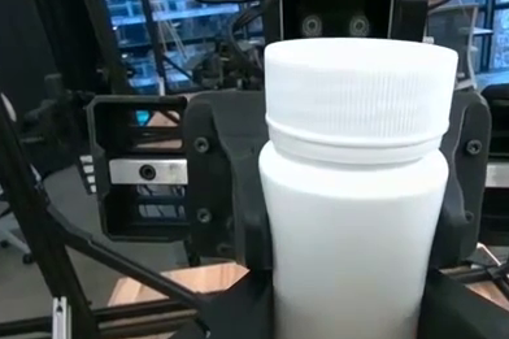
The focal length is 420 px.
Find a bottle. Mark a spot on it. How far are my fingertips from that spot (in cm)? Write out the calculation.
Where the fingertips would meet: pixel (352, 287), depth ~ 10.9 cm
Bottle: pixel (359, 92), depth ~ 7.2 cm
Forward = object depth - fingertip depth = 7.2 - 10.9 = -3.7 cm
Right of the fingertips ~ -0.2 cm
Down from the fingertips ~ -4.0 cm
Total distance = sqrt(forward**2 + right**2 + down**2) = sqrt((-3.7)**2 + (-0.2)**2 + (-4.0)**2) = 5.5 cm
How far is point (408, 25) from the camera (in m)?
0.164
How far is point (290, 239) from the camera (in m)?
0.087
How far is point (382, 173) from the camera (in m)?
0.079
